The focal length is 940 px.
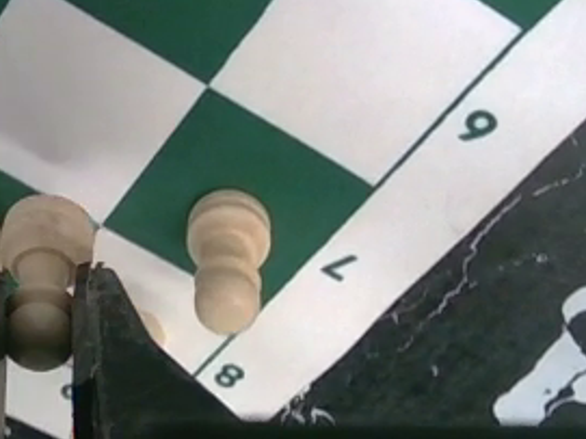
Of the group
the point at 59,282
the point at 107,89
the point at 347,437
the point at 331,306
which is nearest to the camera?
the point at 347,437

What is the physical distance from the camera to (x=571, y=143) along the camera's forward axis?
0.175 m

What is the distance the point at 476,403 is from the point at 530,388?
11 mm

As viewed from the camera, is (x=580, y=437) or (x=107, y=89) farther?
(x=107, y=89)

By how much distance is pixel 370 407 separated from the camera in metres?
0.212

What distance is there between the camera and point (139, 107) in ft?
0.543

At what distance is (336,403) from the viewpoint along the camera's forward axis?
0.209 metres

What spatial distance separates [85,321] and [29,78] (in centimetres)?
6.4

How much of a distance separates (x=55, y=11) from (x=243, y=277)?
0.184 ft

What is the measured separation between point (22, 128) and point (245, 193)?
0.043m

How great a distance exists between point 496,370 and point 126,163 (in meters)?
0.089

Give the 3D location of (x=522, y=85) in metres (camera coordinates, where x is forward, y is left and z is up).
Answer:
(0.167, -0.037, 0.023)

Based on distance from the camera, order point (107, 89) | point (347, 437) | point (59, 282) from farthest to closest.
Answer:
point (107, 89) → point (59, 282) → point (347, 437)

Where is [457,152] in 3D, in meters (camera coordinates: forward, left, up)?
(0.173, -0.028, 0.012)

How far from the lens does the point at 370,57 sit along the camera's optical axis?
0.532 feet

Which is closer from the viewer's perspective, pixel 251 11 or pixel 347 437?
pixel 347 437

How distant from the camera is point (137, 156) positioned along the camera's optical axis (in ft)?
0.563

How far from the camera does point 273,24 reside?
0.517 feet

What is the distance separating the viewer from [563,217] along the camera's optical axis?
184mm

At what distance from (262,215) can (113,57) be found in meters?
0.041

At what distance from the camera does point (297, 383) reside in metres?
0.205

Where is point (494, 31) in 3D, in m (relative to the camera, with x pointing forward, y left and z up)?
(0.160, -0.031, 0.031)

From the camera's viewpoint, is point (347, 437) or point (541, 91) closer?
point (347, 437)
